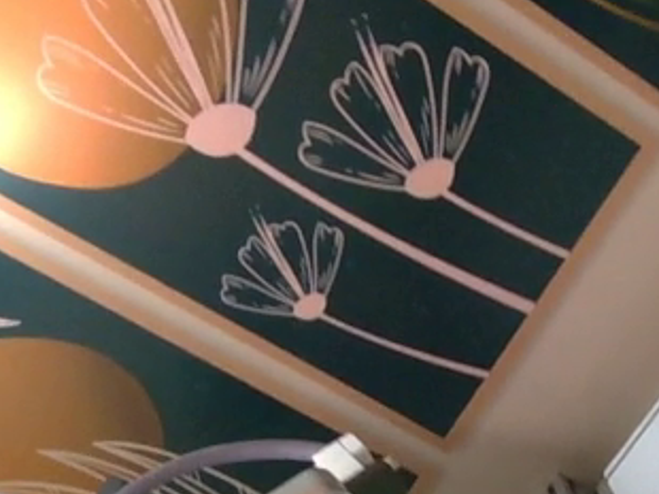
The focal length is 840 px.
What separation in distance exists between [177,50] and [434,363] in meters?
0.326

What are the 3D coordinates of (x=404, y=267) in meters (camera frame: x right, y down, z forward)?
(0.064, 0.017, 0.713)

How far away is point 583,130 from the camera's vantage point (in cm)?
67.8

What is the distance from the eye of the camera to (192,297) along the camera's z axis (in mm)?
732

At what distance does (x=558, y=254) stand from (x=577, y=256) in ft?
0.055

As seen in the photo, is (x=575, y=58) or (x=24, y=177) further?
(x=24, y=177)

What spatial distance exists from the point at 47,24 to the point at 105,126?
0.082m

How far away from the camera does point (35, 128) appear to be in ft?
2.332

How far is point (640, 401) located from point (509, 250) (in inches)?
7.22

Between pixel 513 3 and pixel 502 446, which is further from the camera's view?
pixel 502 446

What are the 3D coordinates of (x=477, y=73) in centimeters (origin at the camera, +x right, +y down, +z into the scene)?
(11.8, -13.6, 67.6)

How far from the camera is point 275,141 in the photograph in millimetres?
699

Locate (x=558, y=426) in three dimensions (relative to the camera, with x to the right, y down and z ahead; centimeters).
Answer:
(20.5, 16.1, 72.8)

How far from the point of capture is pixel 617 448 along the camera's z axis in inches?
28.48

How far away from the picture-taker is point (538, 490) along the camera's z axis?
744mm

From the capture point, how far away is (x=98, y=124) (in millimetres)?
707

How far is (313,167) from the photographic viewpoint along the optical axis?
2.300 feet

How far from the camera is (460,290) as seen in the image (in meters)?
0.714

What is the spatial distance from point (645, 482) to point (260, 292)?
350 mm

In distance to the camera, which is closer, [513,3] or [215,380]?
[513,3]

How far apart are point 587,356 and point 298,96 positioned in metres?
0.326
